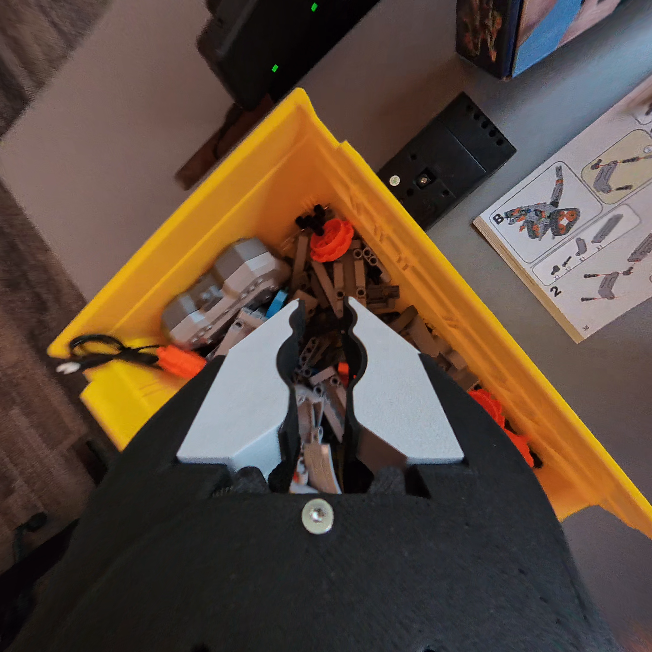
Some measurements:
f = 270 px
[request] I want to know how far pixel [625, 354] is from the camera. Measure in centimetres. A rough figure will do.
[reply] 21
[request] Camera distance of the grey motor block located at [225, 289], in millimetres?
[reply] 189
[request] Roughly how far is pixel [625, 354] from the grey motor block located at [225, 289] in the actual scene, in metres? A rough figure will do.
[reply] 0.30
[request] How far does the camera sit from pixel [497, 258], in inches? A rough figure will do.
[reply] 9
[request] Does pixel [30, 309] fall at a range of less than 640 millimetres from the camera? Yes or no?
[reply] No
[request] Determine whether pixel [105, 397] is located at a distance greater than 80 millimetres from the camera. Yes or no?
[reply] Yes
